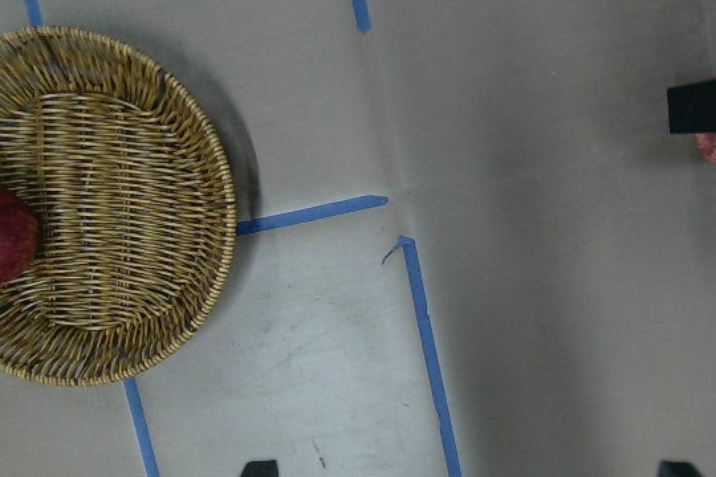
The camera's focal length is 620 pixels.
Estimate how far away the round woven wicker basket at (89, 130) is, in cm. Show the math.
Physical size ≈ 23.9 cm
Edge pixels: (106, 37), (106, 382)
Size in pixels = 382 - 37 = 345 px
Depth = focal length × physical size / size in pixels = 620 × 23.9 / 345 = 43.0 cm
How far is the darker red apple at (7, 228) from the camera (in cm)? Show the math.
Physical size ≈ 6.4 cm
Edge pixels: (7, 190), (7, 280)
Size in pixels = 280 - 190 = 90 px
Depth = focal length × physical size / size in pixels = 620 × 6.4 / 90 = 44.1 cm
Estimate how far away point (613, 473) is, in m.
0.483
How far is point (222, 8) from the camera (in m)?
0.441
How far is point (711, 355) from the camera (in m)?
0.468
